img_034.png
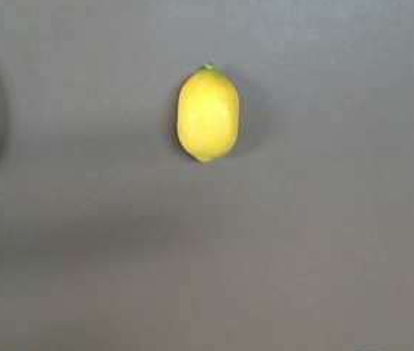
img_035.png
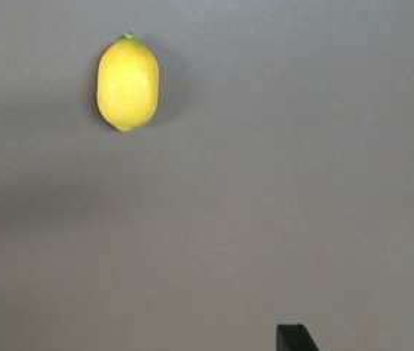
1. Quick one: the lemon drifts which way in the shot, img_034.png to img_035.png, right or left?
Left
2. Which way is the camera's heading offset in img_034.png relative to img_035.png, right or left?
Left
